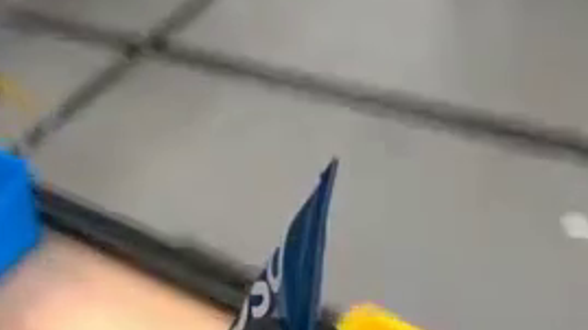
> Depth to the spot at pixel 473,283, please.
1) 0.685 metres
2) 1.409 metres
2
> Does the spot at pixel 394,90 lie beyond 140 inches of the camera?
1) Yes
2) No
2
